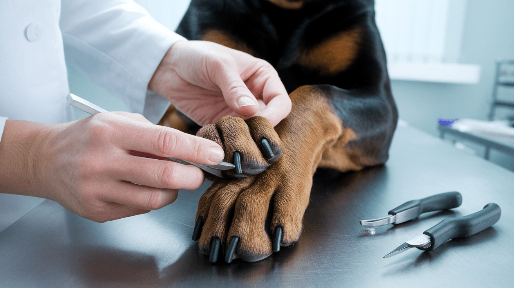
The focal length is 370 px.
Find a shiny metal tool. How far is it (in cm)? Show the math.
Location: (95, 110)
Edge pixels: (66, 96), (222, 175)
Apparent size = sqrt((222 - 66)**2 + (175 - 96)**2) = 175 px
True size ~ 13.0 cm
Distance = focal length * true size / apparent size = 370 * 13.0 / 175 = 27.5 cm
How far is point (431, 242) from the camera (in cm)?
27.1
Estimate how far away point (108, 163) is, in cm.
26.3
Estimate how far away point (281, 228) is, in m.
0.28
